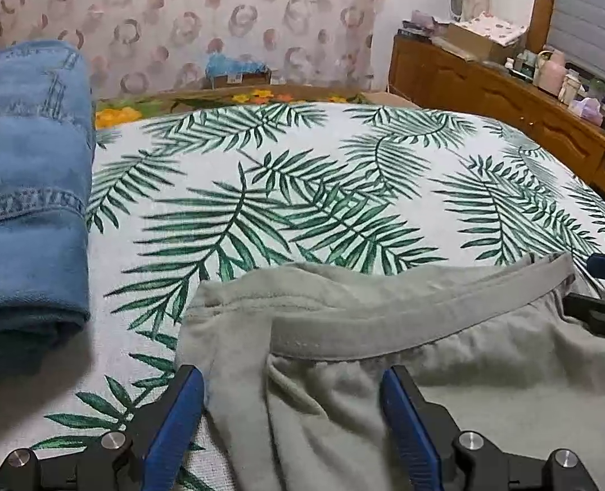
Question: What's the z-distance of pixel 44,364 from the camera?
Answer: Approximately 12.0 cm.

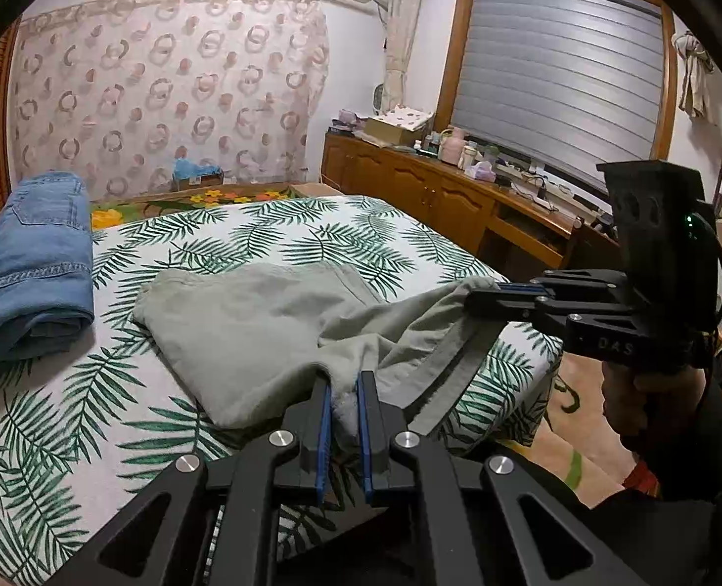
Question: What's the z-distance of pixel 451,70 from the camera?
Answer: Approximately 172.4 cm.

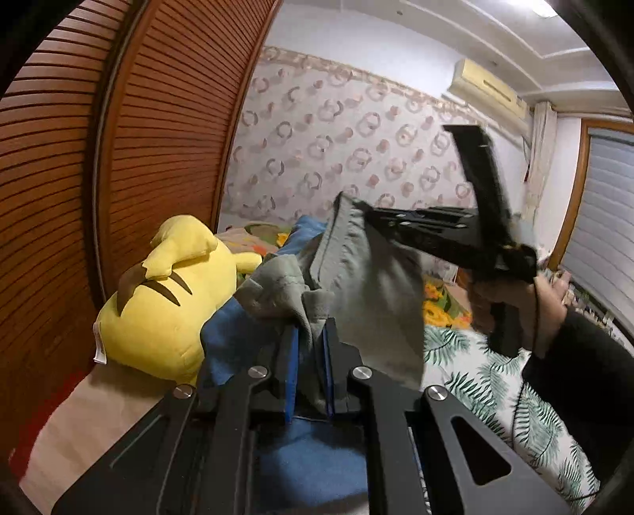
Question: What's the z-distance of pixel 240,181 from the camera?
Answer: Approximately 202.8 cm.

